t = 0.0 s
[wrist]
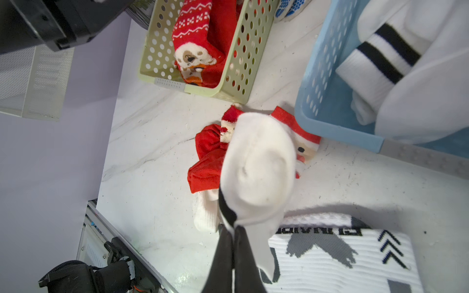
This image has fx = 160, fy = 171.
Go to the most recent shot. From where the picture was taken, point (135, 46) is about 499 mm away.
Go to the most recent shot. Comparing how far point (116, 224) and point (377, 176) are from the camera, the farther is point (116, 224).
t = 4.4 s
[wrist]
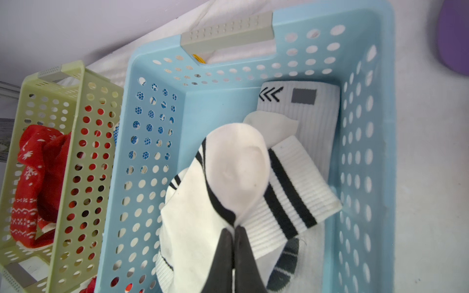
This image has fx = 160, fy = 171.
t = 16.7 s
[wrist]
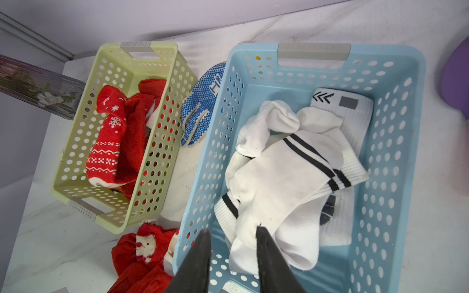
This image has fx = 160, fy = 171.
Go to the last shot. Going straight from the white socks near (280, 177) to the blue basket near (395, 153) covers 117 mm.
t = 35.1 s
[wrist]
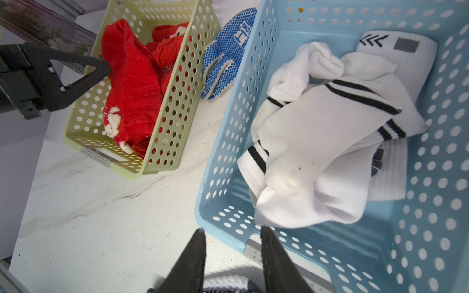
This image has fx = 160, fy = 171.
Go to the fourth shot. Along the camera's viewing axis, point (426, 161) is 164 mm out.
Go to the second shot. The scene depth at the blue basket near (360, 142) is 108 mm.
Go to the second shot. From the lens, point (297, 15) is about 108 mm away.
